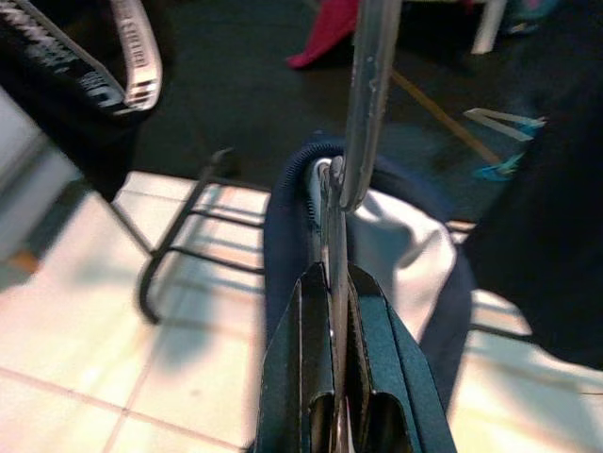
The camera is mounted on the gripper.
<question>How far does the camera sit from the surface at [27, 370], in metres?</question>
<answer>Roughly 0.844 m.</answer>
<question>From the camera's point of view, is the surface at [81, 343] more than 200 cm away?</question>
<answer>No.</answer>
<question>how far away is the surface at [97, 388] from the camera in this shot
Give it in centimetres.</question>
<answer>Roughly 81.4 cm.</answer>
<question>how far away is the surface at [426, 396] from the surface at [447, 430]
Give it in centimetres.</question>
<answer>Roughly 0.6 cm.</answer>
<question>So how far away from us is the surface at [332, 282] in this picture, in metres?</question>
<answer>Roughly 0.088 m.</answer>
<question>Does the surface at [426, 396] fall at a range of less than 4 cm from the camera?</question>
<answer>No.</answer>
